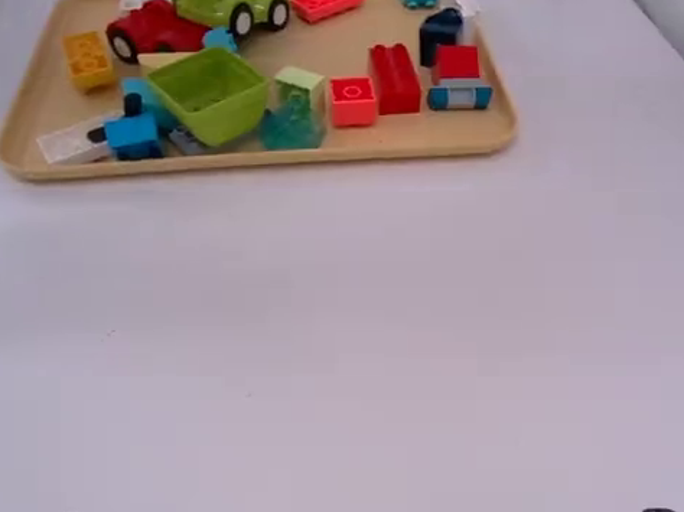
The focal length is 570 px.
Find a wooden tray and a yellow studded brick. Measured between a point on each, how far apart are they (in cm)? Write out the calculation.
Wooden tray: pixel (334, 153), depth: about 40.1 cm
Yellow studded brick: pixel (90, 61), depth: about 43.8 cm
Gap across the image: about 21.1 cm
Depth gap = 43.8 - 40.1 = 3.7 cm
Distance = sqrt(gap across the image^2 + depth gap^2) = sqrt(21.1^2 + 3.7^2) = 21.4 cm
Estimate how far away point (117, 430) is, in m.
0.288
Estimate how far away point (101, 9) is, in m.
0.529
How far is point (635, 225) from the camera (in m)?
0.378
